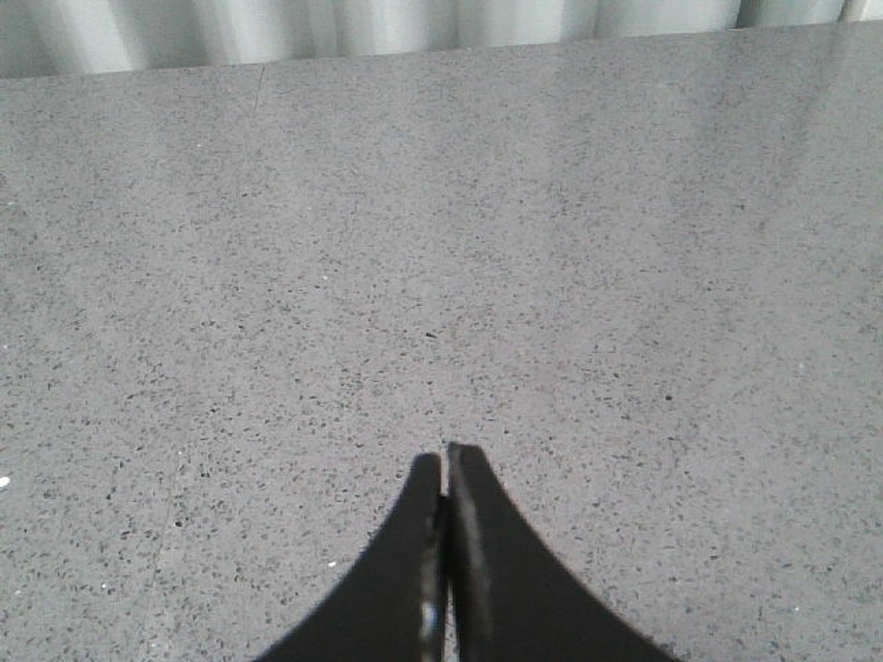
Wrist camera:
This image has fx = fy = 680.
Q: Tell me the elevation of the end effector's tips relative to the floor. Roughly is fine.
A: 17 cm.
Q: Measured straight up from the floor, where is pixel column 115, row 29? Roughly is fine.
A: 4 cm.
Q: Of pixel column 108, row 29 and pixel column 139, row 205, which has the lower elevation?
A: Pixel column 139, row 205.
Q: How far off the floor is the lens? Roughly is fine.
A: 27 cm.
